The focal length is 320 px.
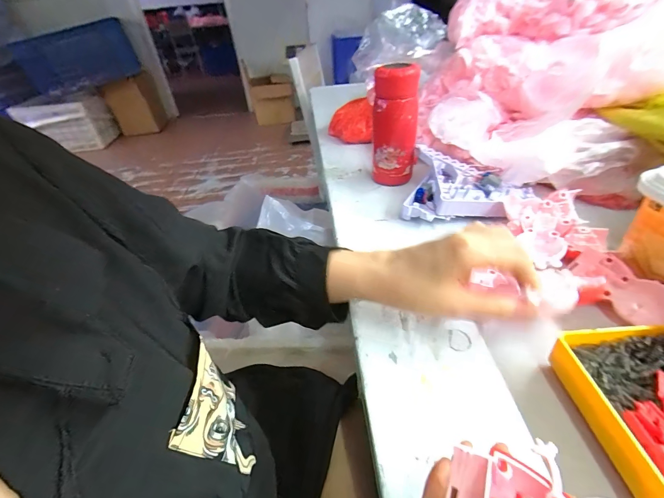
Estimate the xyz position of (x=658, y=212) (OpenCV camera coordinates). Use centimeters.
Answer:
(30.8, -3.4, 29.9)

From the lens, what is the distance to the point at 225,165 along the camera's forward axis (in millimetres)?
2605

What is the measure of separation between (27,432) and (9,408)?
15 millimetres

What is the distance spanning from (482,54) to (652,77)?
22.8 centimetres

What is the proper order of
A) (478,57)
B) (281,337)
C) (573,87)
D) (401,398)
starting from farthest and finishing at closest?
(281,337) → (478,57) → (573,87) → (401,398)

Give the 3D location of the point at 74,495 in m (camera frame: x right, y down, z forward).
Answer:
(-0.118, 0.113, 0.145)

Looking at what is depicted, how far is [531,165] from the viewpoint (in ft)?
1.305

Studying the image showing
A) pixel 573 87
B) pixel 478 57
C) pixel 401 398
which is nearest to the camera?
pixel 401 398

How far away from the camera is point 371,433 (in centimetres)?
24.7

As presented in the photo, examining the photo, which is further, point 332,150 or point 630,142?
point 332,150

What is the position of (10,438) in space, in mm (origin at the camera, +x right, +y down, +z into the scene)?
(-136, 80, 135)

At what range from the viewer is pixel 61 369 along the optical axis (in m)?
0.142

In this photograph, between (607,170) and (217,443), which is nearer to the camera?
(217,443)

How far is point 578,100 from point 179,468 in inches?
22.02

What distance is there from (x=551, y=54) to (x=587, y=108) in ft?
0.314

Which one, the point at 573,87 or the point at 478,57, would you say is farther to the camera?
the point at 478,57

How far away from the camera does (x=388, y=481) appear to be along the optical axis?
22.1 cm

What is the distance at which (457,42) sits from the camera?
572 millimetres

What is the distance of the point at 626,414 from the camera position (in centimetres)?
21.1

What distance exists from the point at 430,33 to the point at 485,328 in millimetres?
797

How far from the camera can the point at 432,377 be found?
0.278 metres

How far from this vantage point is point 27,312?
137mm

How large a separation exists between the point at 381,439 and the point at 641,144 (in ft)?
1.572
